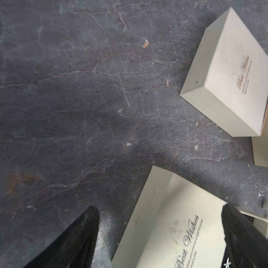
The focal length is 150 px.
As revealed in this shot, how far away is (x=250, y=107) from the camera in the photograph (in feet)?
0.451

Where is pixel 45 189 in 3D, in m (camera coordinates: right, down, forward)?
(-0.058, 0.035, 0.115)

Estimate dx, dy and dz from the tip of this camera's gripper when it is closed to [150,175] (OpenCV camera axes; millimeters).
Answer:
(-1, -13, 41)

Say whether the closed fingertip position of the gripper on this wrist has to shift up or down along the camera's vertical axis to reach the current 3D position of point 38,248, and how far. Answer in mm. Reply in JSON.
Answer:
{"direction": "down", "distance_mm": 22}

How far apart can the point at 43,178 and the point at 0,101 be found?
52mm

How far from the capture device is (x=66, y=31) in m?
0.122

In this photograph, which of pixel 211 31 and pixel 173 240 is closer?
pixel 173 240

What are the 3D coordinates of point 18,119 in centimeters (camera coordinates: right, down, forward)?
(-7.3, -0.9, 11.2)

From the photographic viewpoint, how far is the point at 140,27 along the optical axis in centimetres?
14.0

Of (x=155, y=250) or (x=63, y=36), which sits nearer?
(x=155, y=250)

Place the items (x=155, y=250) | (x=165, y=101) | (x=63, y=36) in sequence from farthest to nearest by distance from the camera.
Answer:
(x=165, y=101), (x=63, y=36), (x=155, y=250)

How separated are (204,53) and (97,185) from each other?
15.3 centimetres

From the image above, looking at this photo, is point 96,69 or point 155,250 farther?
point 96,69

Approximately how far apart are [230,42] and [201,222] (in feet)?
0.512

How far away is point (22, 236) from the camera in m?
0.111

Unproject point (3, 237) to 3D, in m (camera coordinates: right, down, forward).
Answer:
(-0.078, 0.059, 0.108)

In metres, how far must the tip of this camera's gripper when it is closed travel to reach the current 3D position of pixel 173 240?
0.026

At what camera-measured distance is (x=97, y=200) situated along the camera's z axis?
0.125m

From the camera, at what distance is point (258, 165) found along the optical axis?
19.2 centimetres

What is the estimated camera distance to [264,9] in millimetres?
211

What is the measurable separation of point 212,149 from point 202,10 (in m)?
0.158

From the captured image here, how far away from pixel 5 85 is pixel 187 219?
0.490 ft

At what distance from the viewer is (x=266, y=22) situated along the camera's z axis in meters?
0.213

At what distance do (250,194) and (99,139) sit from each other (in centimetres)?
21.0

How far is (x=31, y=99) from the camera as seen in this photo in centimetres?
11.4

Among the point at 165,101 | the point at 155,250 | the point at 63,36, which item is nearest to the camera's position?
the point at 155,250

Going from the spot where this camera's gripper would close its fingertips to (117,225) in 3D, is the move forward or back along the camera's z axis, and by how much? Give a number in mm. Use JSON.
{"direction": "forward", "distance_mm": 34}
